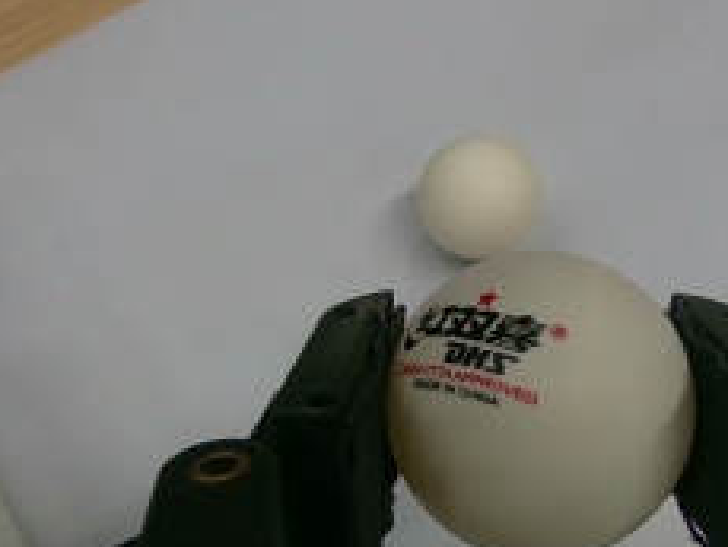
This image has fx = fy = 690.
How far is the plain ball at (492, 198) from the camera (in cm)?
21.7
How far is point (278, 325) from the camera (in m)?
0.230
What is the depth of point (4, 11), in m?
0.320
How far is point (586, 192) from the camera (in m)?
0.252
